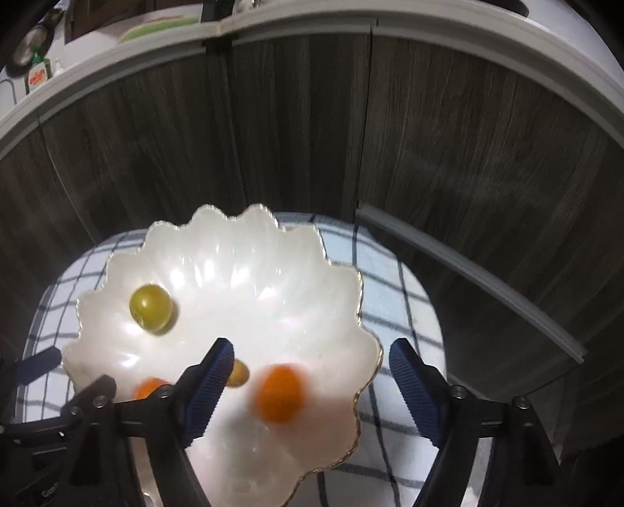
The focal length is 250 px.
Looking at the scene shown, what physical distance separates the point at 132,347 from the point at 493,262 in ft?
1.660

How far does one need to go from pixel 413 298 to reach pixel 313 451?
0.188 metres

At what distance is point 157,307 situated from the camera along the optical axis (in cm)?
19.8

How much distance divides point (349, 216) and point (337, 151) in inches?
5.35

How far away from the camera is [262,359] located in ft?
0.669

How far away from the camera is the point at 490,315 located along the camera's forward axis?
365mm

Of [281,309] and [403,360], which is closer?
[403,360]

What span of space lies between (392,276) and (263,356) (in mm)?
163

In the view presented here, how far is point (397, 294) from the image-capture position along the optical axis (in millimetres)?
253

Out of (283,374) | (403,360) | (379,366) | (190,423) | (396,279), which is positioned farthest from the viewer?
(396,279)

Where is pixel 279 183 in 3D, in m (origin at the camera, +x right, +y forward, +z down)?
(-0.080, 0.590, -0.171)

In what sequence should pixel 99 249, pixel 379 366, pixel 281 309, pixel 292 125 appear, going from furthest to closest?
pixel 292 125 → pixel 99 249 → pixel 281 309 → pixel 379 366

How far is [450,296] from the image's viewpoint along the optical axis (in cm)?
42.0

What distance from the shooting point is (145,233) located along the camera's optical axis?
1.089ft

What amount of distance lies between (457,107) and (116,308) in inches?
18.46

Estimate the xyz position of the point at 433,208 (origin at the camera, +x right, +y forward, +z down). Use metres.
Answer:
(0.192, 0.357, -0.074)

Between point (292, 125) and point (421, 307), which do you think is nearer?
point (421, 307)

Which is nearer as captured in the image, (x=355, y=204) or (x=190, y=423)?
(x=190, y=423)

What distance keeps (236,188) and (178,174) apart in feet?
0.663

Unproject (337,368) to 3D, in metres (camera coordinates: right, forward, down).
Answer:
(0.019, 0.171, 0.086)

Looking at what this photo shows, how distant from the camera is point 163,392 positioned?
0.212 feet

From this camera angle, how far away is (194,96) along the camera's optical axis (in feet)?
1.456

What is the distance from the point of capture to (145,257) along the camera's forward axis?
9.11 inches
